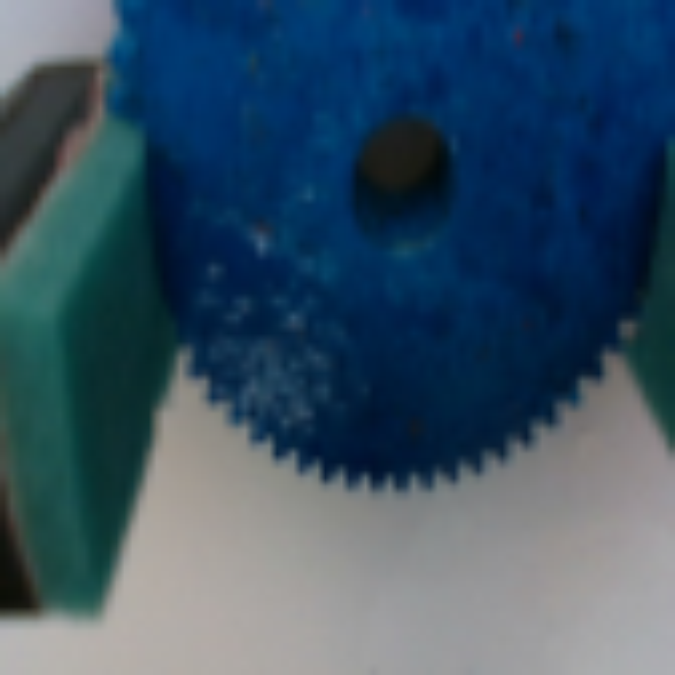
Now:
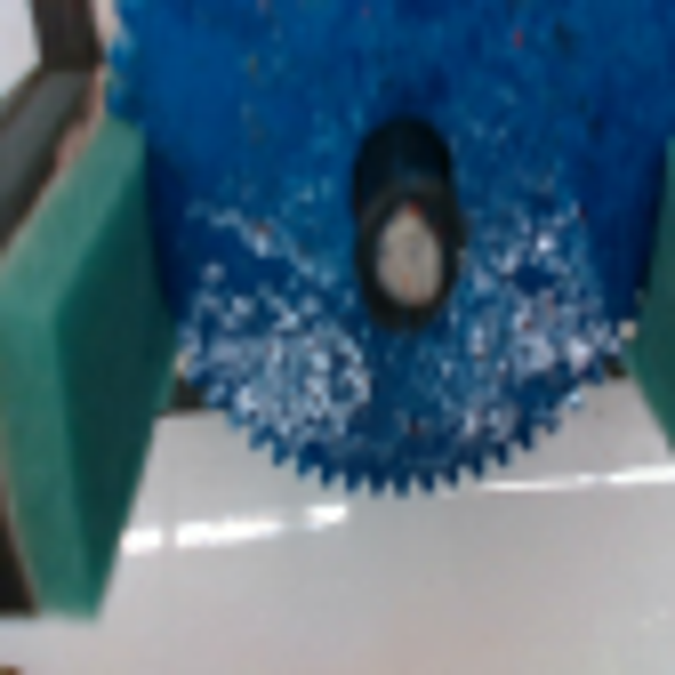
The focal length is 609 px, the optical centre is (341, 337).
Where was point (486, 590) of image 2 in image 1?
out of view
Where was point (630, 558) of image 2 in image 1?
out of view
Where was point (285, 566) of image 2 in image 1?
out of view
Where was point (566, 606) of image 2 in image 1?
out of view
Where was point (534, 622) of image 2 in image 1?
out of view
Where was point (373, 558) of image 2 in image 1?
out of view
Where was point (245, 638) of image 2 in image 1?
out of view
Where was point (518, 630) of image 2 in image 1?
out of view
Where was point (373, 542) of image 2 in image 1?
out of view
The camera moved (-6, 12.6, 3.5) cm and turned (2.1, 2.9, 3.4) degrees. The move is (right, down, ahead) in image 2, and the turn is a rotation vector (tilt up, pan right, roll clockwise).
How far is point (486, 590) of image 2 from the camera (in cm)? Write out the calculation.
In image 1: out of view, so can't triangulate
Depth by eye ≈ 28.4 cm
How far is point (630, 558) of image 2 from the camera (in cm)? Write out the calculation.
In image 1: out of view, so can't triangulate
Depth by eye ≈ 28.4 cm
